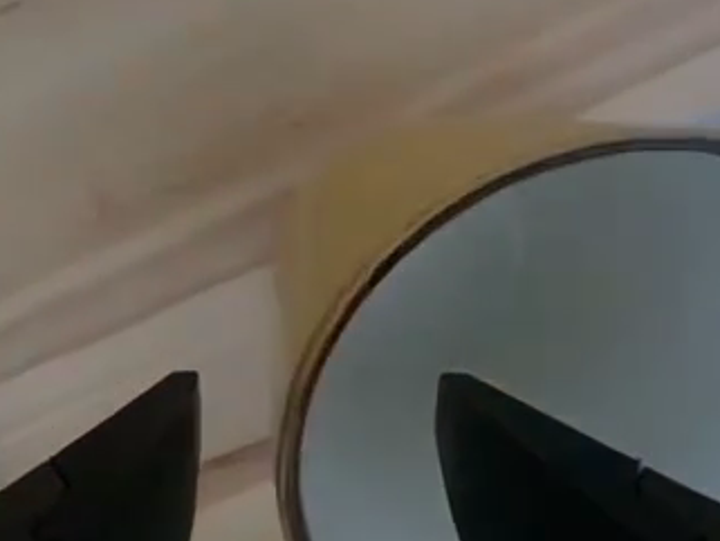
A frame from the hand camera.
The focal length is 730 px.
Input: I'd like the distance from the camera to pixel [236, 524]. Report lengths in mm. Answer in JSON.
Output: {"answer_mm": 234}
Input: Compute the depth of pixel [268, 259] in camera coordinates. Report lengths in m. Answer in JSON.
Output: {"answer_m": 0.208}
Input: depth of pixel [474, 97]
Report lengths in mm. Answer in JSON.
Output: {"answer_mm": 204}
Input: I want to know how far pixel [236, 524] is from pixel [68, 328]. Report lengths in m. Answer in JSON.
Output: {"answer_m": 0.086}
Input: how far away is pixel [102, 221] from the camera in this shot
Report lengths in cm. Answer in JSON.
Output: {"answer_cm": 19.6}
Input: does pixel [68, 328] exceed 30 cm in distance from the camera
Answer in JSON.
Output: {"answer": false}
